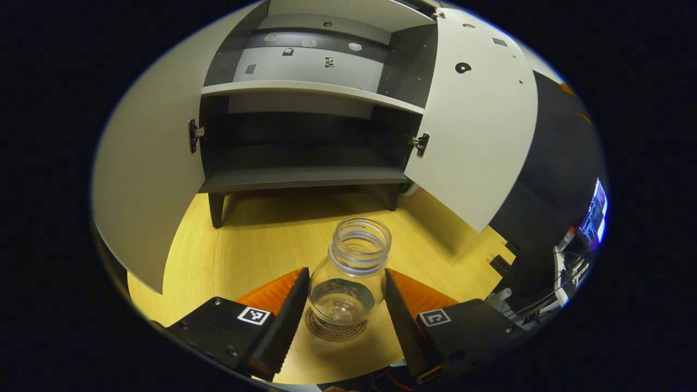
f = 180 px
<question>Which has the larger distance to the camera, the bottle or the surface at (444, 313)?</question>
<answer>bottle</answer>
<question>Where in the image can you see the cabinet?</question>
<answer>(305, 136)</answer>
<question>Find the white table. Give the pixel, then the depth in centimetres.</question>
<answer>No white table visible.</answer>
